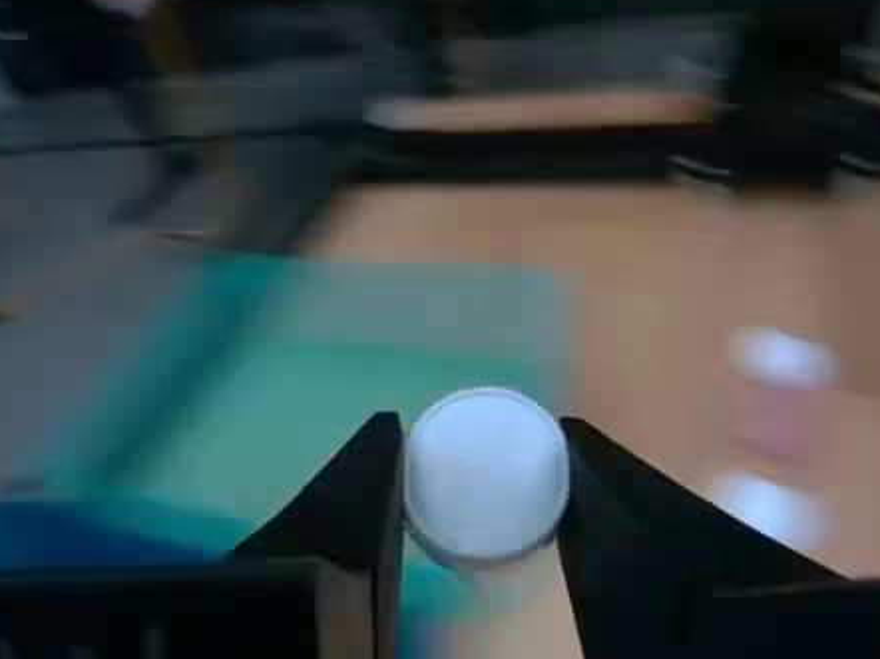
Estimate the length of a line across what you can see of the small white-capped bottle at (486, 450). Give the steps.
Physical size: about 2.6 cm
Endpoints: (486, 387), (486, 568)
Apparent size = 568 - 387 = 181 px
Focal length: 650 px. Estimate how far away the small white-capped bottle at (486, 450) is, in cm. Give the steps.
Distance = focal length * physical size / apparent size = 650 * 2.6 / 181 = 9.3 cm
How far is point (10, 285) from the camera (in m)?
2.637
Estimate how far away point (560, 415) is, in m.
0.371
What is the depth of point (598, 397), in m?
0.373
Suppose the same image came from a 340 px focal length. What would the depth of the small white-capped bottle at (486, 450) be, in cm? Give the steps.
Distance = focal length * physical size / apparent size = 340 * 2.6 / 181 = 4.9 cm
